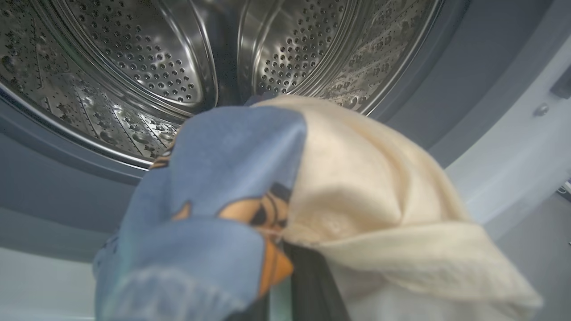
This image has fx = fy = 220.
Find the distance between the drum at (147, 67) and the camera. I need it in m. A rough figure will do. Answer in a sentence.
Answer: The drum at (147, 67) sits about 0.37 meters away.
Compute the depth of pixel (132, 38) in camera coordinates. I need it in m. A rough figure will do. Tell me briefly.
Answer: 0.34 meters, roughly.
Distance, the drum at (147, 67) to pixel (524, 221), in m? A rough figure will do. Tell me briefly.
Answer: Just about 0.51 meters.
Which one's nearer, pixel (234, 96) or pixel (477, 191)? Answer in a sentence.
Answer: Pixel (477, 191) is closer to the camera.
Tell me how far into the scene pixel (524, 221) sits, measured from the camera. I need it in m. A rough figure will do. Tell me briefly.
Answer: Depth: 0.15 meters.
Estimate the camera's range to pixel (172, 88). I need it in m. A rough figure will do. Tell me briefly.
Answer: Close to 0.40 meters.
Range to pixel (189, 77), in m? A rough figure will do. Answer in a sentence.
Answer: It's roughly 0.40 meters from the lens.
